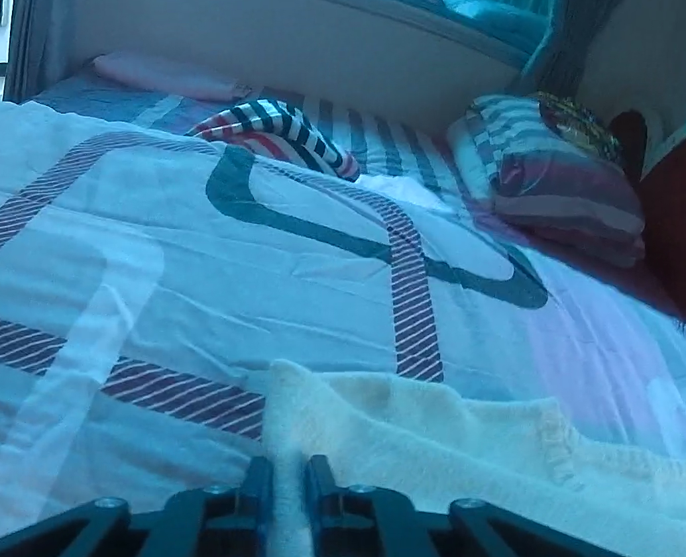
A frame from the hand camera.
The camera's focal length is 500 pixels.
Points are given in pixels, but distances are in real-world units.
How far are the spot at 661,485 and the spot at 181,177 from each other?
=> 34.9 cm
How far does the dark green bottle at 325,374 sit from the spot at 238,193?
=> Not found
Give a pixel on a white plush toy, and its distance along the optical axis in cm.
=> No white plush toy in this image
Can you see whether the small cream knitted garment at 468,432 or the spot at 162,73 is farther from the camera?
=> The spot at 162,73
How far is the spot at 673,277 to the spot at 649,233?
=> 20.4 cm
how far apart the spot at 27,424 and the patterned bedspread at 103,233
=> 12.7 cm
